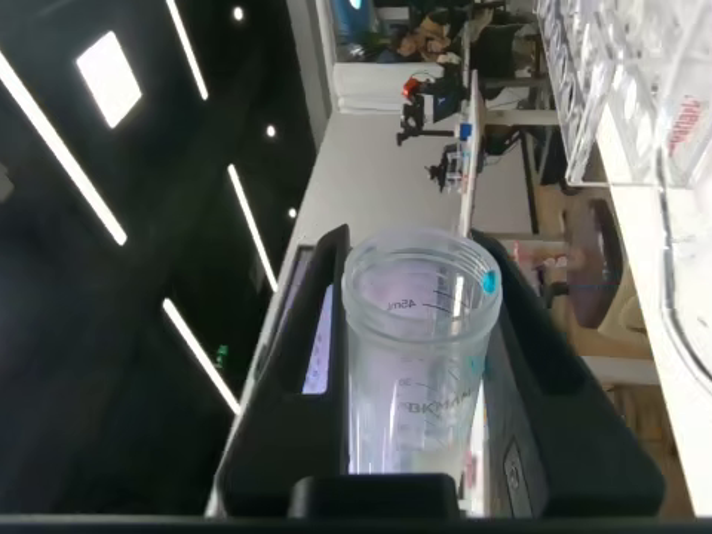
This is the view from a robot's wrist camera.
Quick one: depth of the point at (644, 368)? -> About 4.8 ft.
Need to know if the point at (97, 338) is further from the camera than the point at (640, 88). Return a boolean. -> true
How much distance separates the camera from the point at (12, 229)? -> I'd estimate 10.9 ft.
